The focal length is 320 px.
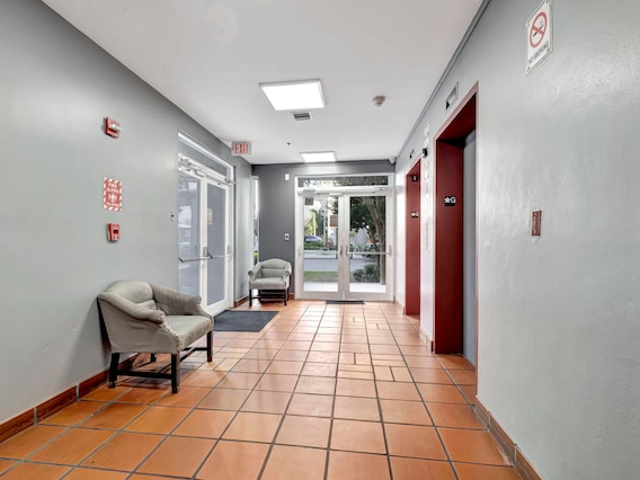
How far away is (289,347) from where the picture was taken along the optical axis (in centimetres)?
356

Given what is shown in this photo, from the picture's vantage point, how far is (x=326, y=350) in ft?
11.4

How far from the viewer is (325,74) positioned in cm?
307

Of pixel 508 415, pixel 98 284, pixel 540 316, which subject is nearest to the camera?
pixel 540 316

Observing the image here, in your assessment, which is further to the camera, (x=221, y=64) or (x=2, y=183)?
(x=221, y=64)

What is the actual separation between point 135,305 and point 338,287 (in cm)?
431

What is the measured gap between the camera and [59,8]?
7.11 feet

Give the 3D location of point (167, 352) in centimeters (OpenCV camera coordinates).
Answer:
(-121, 89, 252)

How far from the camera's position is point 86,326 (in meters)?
2.46

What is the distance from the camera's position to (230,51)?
104 inches

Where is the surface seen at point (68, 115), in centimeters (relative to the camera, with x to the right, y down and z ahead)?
(-184, -91, 231)

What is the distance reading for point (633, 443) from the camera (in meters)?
1.03

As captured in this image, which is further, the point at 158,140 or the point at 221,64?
the point at 158,140

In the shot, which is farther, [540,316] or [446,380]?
[446,380]

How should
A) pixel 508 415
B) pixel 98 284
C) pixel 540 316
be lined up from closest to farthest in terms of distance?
pixel 540 316 < pixel 508 415 < pixel 98 284

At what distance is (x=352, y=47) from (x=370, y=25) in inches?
11.4

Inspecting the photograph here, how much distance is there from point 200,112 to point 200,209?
1335mm

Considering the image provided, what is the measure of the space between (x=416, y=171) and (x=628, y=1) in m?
3.81

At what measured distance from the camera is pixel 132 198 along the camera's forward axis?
2.98 meters

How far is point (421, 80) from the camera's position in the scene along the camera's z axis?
3.19 meters

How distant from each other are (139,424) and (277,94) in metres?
3.14

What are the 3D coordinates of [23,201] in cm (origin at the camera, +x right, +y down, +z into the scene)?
(-187, -24, 199)

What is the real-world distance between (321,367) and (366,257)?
3.55 meters
